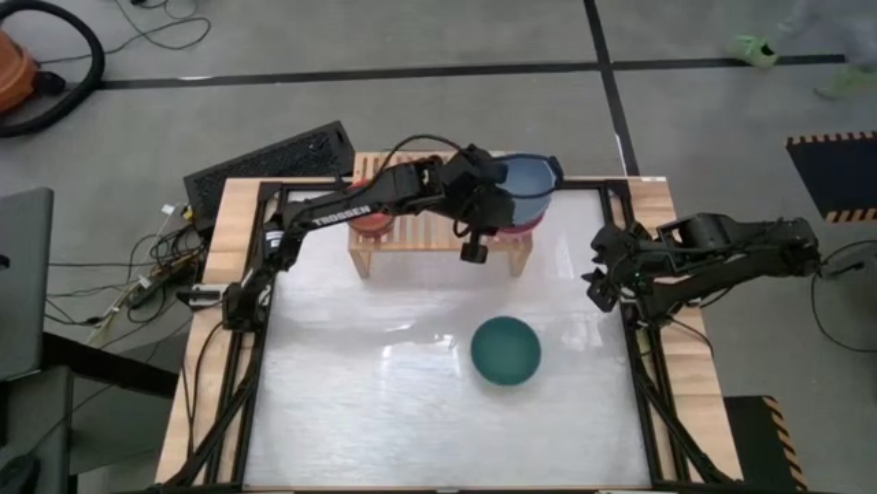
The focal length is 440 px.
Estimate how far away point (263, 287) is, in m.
0.85
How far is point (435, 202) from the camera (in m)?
0.67
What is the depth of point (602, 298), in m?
0.74
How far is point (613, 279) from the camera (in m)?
0.76
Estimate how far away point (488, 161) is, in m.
0.68
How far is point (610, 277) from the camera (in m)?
0.78
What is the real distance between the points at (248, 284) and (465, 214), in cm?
43.8
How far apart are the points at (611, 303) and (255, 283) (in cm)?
64.7
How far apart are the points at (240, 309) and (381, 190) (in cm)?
44.2
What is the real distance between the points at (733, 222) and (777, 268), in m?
0.20
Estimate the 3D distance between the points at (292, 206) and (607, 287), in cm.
54.0
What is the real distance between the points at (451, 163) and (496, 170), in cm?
13.4
